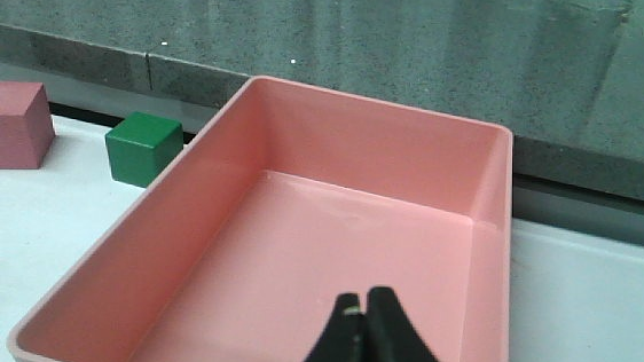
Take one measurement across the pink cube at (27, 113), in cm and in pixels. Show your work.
Physical size ≈ 7.8 cm
Edges: (27, 83), (27, 167)
Size in the image = 167 - 83 = 84 px
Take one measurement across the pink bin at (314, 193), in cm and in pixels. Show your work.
Physical size ≈ 25.4 cm
Edges: (71, 269), (508, 277)
Size in the image = sqrt((508 - 71)^2 + (277 - 269)^2) = 437 px
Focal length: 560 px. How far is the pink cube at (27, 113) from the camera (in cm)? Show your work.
Distance from the camera = focal length * physical size / size in the image = 560 * 7.8 / 84 = 52.0 cm
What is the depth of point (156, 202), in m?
0.378
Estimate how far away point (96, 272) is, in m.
0.329
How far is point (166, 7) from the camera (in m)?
0.637
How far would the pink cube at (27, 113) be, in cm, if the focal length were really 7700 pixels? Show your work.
Distance from the camera = focal length * physical size / size in the image = 7700 * 7.8 / 84 = 715.0 cm
